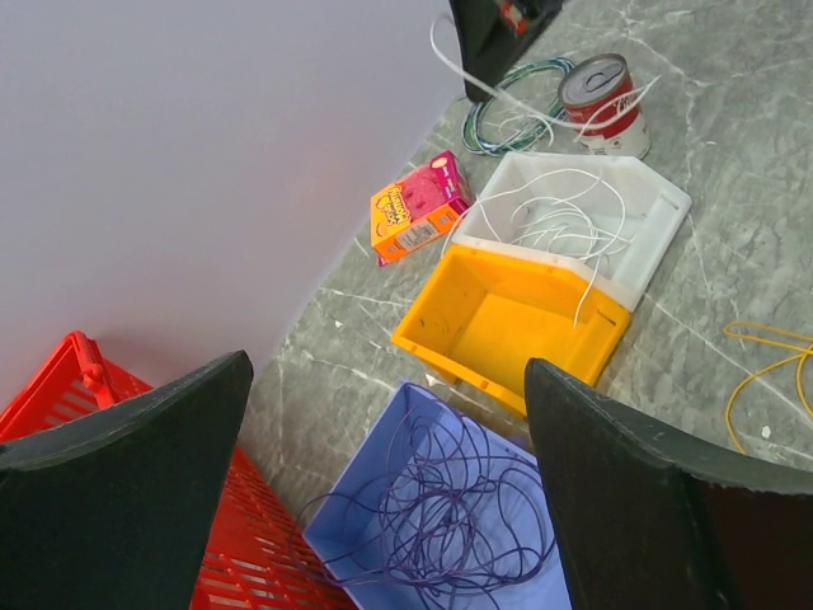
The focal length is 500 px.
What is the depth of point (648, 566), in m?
0.073
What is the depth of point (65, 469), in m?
0.070
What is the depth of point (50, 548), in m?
0.067
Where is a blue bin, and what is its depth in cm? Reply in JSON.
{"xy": [339, 526], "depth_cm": 45.9}
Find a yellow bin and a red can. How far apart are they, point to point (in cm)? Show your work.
Yellow bin: at (489, 311), depth ≈ 53.8 cm
Red can: at (600, 81), depth ≈ 47.8 cm
Gap in the image plane ≈ 24.4 cm
Depth gap = 53.8 − 47.8 = 6.0 cm
Total distance = √(gap in the image plane² + depth gap²) = √(24.4² + 6.0²) = 25.1 cm
